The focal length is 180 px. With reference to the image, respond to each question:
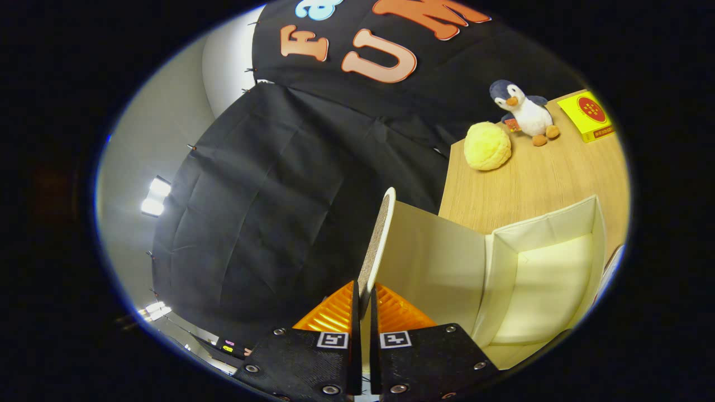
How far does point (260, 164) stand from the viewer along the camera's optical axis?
2.718 feet

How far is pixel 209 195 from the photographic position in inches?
28.38

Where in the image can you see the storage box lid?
[380,240]

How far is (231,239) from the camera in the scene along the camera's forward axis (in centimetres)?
75.6

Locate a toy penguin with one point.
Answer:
[525, 111]

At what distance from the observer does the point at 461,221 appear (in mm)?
529

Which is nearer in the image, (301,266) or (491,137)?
(491,137)

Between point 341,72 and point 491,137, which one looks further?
point 341,72

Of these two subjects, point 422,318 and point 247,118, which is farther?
point 247,118

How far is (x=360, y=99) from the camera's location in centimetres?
83.5

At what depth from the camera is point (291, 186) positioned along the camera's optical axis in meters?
0.874

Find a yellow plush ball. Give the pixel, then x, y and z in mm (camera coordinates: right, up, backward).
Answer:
(487,146), at (339, 194, -389)

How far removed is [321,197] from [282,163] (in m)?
0.299

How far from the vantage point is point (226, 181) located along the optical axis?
0.763m

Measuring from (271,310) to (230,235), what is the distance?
0.527 meters

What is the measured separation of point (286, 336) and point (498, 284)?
0.292 meters

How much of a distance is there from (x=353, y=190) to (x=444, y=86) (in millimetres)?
736

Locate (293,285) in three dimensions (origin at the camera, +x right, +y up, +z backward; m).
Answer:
(-0.370, -0.465, -0.846)

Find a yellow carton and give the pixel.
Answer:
(589,116)

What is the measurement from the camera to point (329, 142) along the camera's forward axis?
3.044 feet

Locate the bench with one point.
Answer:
(536, 178)

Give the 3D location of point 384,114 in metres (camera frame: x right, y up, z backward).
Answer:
(0.119, 0.607, -0.905)
